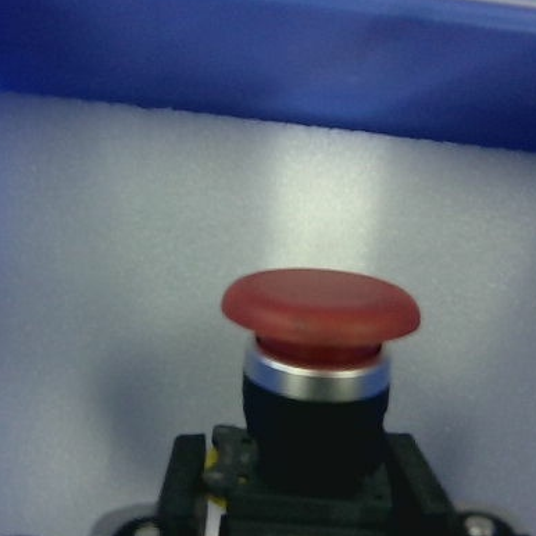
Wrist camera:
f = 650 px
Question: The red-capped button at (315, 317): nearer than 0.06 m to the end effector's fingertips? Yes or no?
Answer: Yes.

